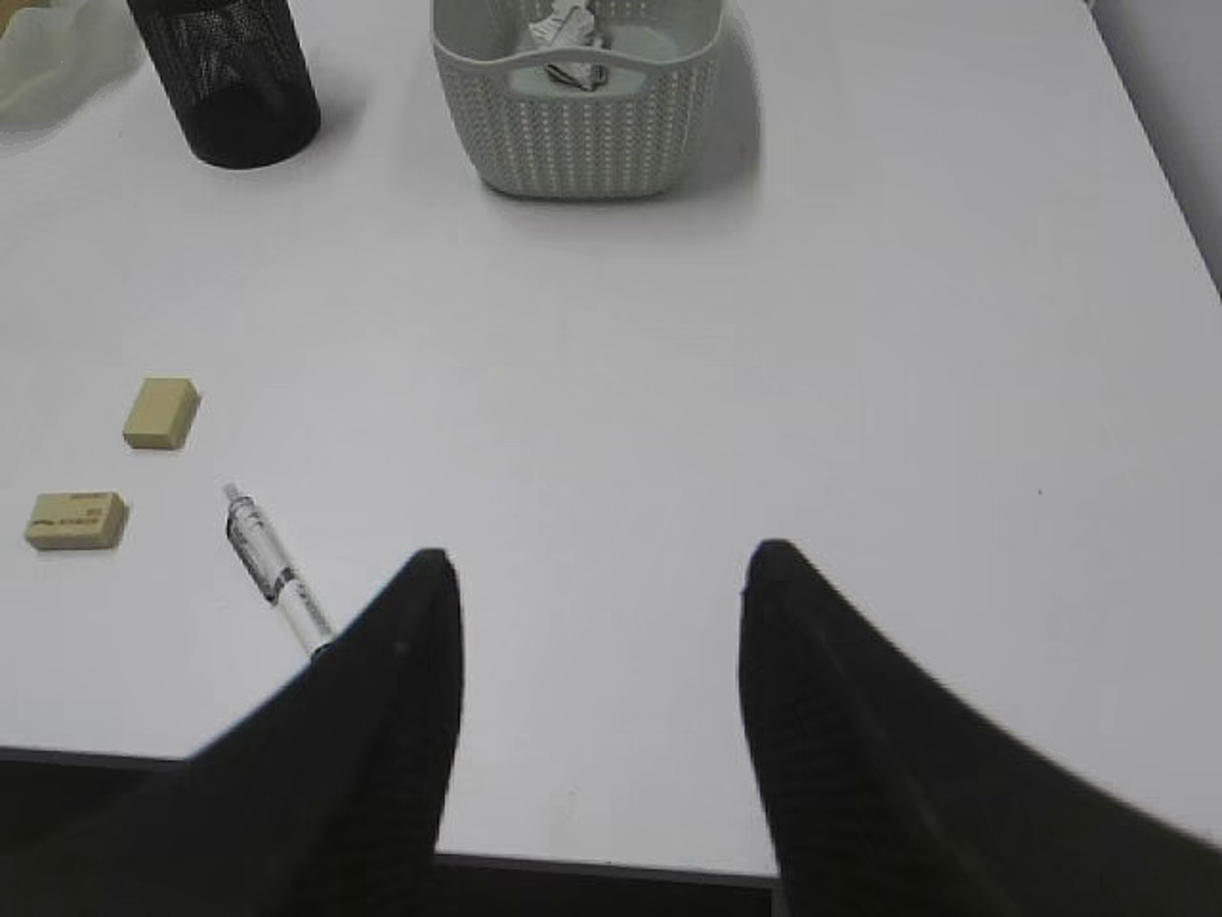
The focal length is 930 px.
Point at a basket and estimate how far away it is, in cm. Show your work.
Position in the image: (541, 138)
Opposite edges: (447, 99), (713, 99)
Size in pixels = 713 − 447 = 266 px
Actual size ≈ 13.5 cm
Distance from the camera = focal length × actual size / size in pixels = 930 × 13.5 / 266 = 47.2 cm
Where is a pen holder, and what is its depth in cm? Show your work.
Position in the image: (226, 56)
Opposite edges: (169, 94), (298, 43)
Size in pixels = √((298 − 169)² + (94 − 43)²) = 139 px
Actual size ≈ 7.5 cm
Distance from the camera = focal length × actual size / size in pixels = 930 × 7.5 / 139 = 50.2 cm
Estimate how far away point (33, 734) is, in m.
0.343
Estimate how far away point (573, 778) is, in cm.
33.0
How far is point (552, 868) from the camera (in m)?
0.316
